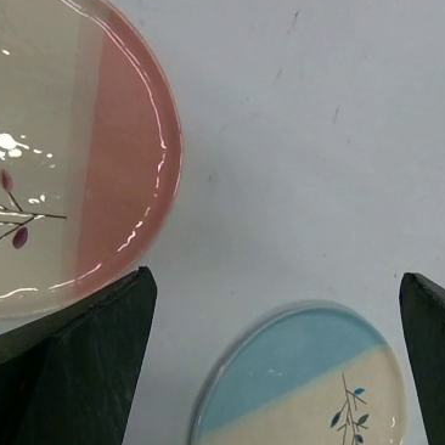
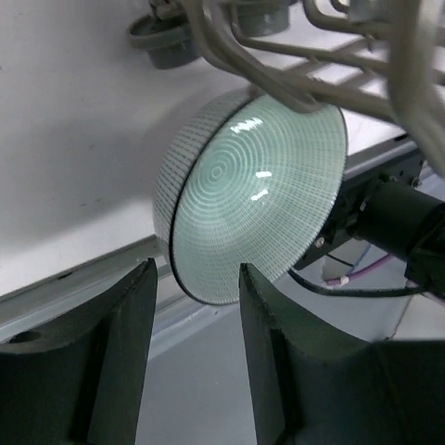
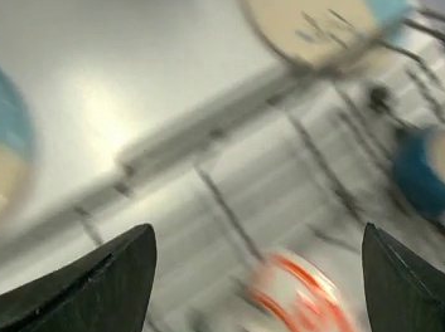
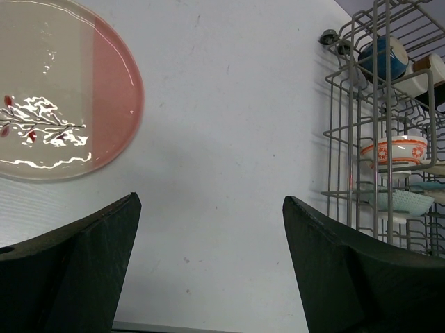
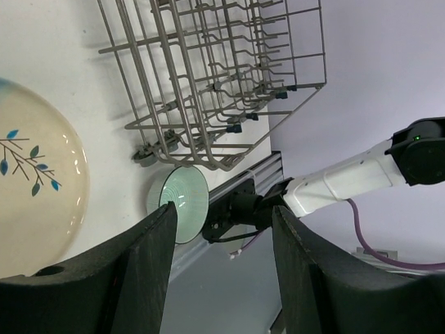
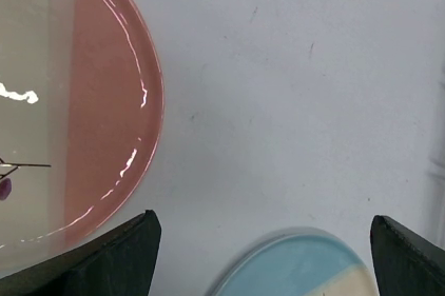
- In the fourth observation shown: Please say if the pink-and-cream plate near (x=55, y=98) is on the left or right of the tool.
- left
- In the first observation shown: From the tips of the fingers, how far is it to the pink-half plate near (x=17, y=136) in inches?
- ~8.4 inches
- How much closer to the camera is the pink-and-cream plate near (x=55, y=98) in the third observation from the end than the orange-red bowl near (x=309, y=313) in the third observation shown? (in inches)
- 2.4 inches
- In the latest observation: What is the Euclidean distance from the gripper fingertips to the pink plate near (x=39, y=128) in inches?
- ~6.9 inches
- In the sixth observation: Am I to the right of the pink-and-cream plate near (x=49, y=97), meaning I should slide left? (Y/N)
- Y
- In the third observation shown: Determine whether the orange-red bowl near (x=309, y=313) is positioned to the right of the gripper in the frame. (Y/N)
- Y
